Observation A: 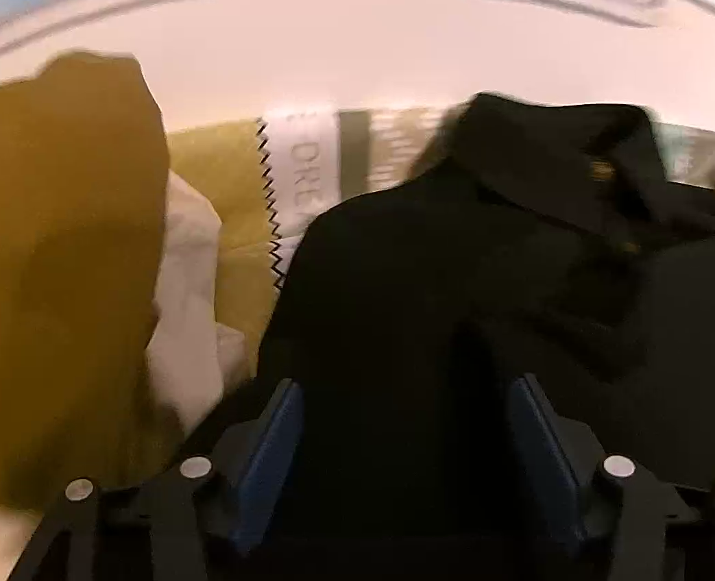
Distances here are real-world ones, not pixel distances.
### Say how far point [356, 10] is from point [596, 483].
The distance from point [356, 10] to point [596, 483] is 278 mm.

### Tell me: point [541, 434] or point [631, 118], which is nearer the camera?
Measured from the camera, the closer of point [541, 434] and point [631, 118] is point [541, 434].

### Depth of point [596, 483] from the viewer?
Along the camera's viewing axis, point [596, 483] is 66 mm out.

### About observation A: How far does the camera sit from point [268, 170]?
Point [268, 170] has a depth from the camera of 281 mm.

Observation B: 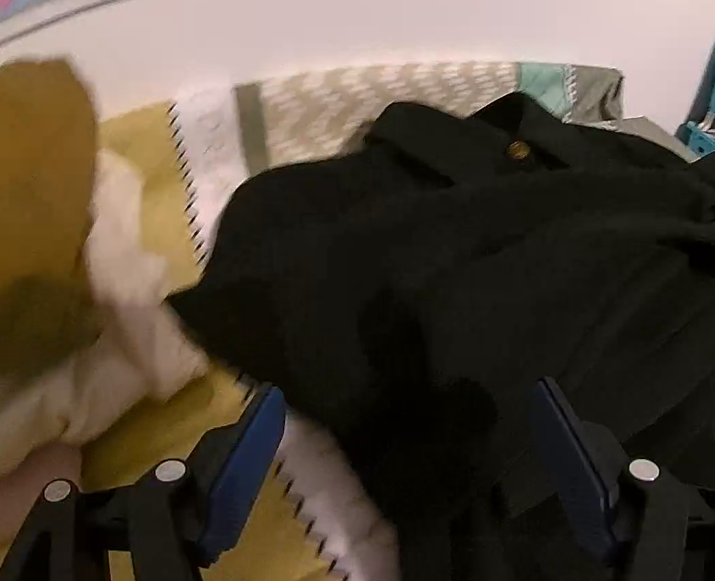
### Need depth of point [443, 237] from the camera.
From the viewpoint of this photo, point [443, 237] is 208 mm away.

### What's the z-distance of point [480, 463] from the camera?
Relative to the camera, point [480, 463] sits at a depth of 144 mm.

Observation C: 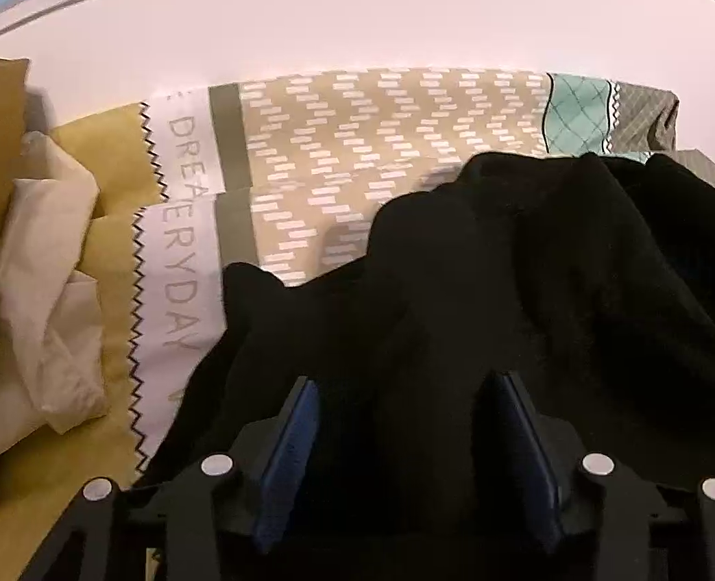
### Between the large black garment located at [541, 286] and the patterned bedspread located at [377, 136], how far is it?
A string stretched from the patterned bedspread located at [377, 136] to the large black garment located at [541, 286] would measure 232 mm.

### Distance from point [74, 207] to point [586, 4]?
Point [74, 207] lies at a distance from point [586, 4] of about 455 mm.

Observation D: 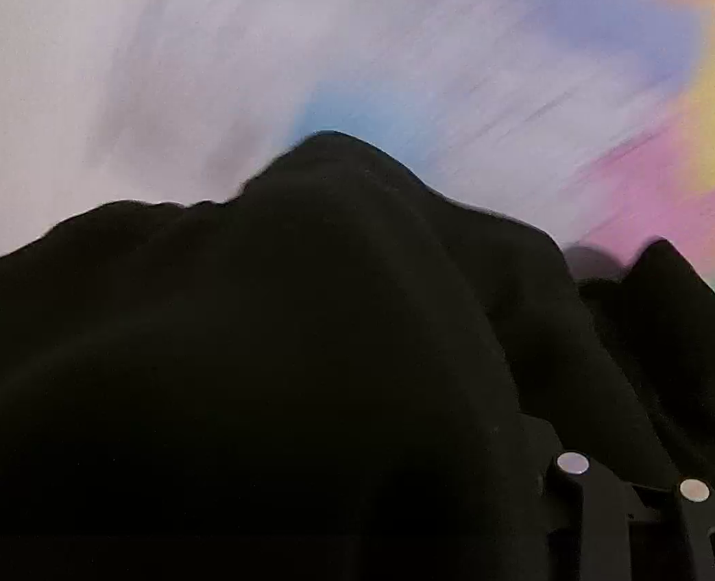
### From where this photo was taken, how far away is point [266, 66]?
Point [266, 66] is at a depth of 238 mm.

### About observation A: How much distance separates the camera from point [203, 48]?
Point [203, 48] lies at roughly 227 mm from the camera.

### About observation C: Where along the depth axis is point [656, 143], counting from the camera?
Point [656, 143] sits 409 mm from the camera.

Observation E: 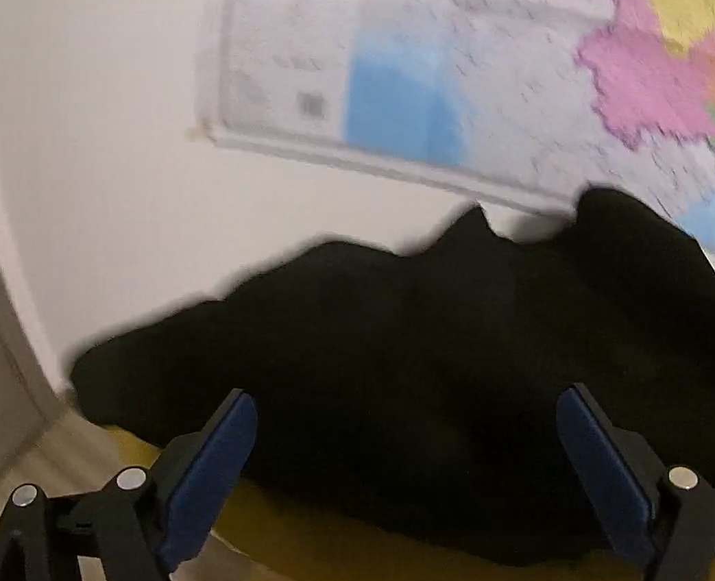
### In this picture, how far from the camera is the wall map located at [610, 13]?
The scene depth at the wall map located at [610, 13] is 215 mm.

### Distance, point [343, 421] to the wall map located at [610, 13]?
A string stretched from point [343, 421] to the wall map located at [610, 13] would measure 311 mm.

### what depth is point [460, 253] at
From the viewpoint of this photo, point [460, 253] is 221 mm away.

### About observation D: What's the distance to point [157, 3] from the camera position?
Point [157, 3] lies at roughly 233 mm from the camera.

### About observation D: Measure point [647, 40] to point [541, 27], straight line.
Measured point to point, point [647, 40] and point [541, 27] are 66 mm apart.

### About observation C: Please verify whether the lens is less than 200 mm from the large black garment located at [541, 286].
yep

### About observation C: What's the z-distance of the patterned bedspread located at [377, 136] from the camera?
The distance from the camera to the patterned bedspread located at [377, 136] comes out to 337 mm.

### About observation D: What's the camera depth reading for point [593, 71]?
The estimated depth of point [593, 71] from the camera is 190 mm.

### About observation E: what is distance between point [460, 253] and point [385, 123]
Straight-line distance, point [460, 253] to point [385, 123]: 163 mm.

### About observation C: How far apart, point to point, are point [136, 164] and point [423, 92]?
Measured point to point, point [136, 164] and point [423, 92] are 241 mm apart.

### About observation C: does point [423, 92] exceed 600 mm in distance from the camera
nope

